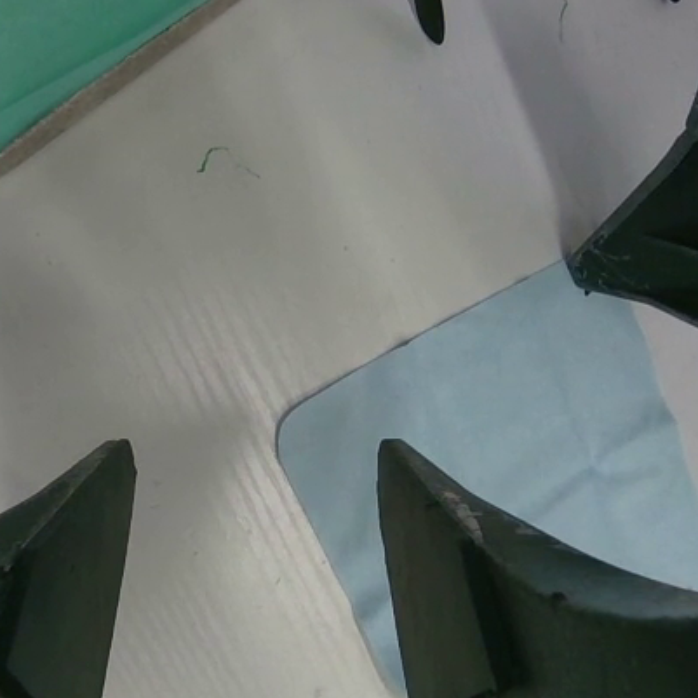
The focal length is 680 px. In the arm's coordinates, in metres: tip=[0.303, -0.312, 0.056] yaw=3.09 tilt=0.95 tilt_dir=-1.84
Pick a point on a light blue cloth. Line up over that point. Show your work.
Light blue cloth: at (528, 395)
Where the gripper would land: (208, 442)
Error right in the image ≈ 0.107 m
Error up in the image ≈ 0.013 m
Image right, in the arm's axes = (cos(yaw), sin(yaw)) = (cos(3.09), sin(3.09)) = (-0.999, 0.052)
Image up, in the arm's axes = (-sin(yaw), cos(yaw)) = (-0.052, -0.999)
Move = error right × image right + error up × image up = 0.107 × (-0.999, 0.052) + 0.013 × (-0.052, -0.999) = (-0.108, -0.007) m
Goal = tip + move = (0.303, -0.312) + (-0.108, -0.007) = (0.195, -0.319) m
Distance to move = √((-0.108)² + (-0.007)²) = 0.108 m
Lined up to begin with (within 0.02 m)? 0.108 ≥ 0.02, so no
